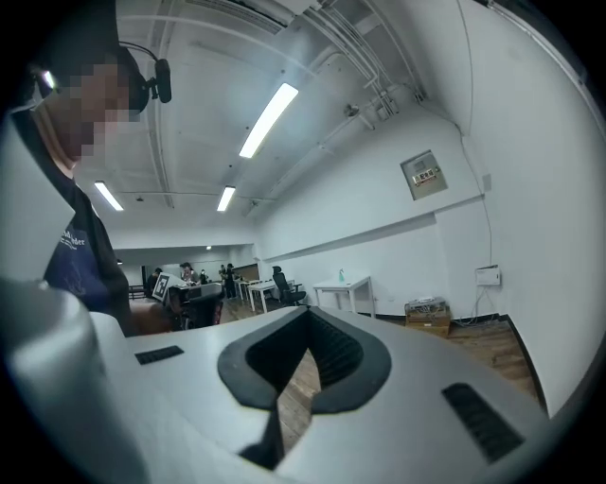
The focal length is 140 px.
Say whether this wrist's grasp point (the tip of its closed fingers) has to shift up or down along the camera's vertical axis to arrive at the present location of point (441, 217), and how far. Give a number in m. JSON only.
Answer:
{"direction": "up", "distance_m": 0.297}

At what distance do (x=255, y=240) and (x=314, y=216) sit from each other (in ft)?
9.303

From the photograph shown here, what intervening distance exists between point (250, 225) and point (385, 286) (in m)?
4.430

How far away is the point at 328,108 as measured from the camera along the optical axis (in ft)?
5.421

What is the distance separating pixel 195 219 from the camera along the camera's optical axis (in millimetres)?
3647

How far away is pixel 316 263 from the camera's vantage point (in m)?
3.047

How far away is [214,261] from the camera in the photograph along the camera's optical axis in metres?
5.636

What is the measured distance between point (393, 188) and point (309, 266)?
229.8 centimetres

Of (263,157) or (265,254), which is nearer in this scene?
(263,157)

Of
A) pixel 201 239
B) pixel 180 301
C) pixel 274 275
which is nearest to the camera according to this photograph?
pixel 180 301

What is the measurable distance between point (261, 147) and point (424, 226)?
2860 millimetres

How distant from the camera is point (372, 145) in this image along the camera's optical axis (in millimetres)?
1860

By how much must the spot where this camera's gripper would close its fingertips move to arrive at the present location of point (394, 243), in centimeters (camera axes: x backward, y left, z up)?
(-177.7, -123.5, -2.2)

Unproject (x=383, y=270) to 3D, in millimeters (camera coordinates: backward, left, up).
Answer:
(-2003, -1138, -496)

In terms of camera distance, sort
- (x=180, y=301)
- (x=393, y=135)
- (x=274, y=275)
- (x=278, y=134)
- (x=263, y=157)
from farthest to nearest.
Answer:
(x=274, y=275), (x=263, y=157), (x=278, y=134), (x=393, y=135), (x=180, y=301)

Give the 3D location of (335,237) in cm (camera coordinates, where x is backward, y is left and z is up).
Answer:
(-246.2, -46.8, 0.8)

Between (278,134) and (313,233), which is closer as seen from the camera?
(278,134)

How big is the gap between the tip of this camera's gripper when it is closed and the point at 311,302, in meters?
3.428

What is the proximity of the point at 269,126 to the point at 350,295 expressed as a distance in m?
2.365

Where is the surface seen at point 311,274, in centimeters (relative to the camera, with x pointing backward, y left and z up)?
(-316.8, -7.4, -82.2)

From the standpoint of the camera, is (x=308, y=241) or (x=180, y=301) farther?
(x=308, y=241)

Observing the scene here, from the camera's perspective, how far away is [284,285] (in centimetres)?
313.1

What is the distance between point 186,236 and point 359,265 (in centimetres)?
453.5

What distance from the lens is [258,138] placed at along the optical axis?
1554 mm

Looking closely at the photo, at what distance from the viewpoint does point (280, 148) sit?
2.380 metres

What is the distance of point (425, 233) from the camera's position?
1.568m

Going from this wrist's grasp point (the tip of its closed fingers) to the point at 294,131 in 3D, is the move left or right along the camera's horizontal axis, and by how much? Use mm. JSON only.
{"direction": "left", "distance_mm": 237}
